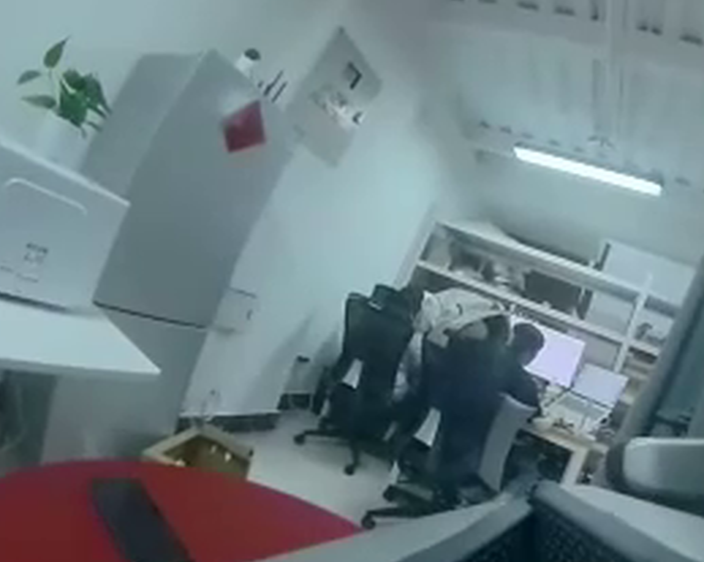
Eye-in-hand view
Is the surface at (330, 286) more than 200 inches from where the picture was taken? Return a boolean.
False

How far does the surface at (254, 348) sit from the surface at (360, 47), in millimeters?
1698 millimeters.

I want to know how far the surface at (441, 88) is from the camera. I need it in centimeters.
296.1 centimeters.

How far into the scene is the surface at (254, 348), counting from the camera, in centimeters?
234.8 centimeters.

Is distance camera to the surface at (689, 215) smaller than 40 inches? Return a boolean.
False

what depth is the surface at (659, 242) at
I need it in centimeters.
295.7 centimeters.

